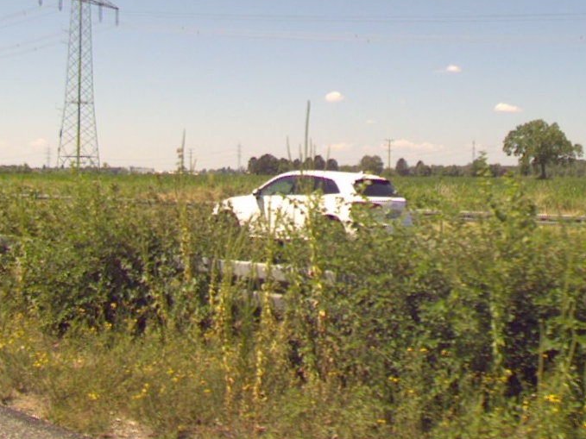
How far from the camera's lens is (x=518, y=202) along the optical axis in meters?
5.09

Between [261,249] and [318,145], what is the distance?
165cm

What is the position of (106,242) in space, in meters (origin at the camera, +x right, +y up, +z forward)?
(-1.49, -0.17, 6.96)

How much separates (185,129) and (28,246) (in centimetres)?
223

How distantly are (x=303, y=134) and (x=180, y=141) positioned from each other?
128cm

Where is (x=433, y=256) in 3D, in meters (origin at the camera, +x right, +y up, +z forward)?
(0.81, -0.20, 4.95)

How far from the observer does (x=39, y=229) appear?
7.90 metres

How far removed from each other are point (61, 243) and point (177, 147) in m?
1.42

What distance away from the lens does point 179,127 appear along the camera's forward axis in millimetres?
6152

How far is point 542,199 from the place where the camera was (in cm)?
475

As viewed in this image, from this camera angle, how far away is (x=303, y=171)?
5589 mm

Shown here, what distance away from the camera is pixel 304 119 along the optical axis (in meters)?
5.26

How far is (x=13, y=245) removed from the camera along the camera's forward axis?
7.99 metres

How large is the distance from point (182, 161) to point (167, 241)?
654 mm

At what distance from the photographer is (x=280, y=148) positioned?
529 cm

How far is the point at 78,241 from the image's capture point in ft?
23.4

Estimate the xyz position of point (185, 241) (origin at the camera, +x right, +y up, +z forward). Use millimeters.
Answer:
(-815, -152, 6573)
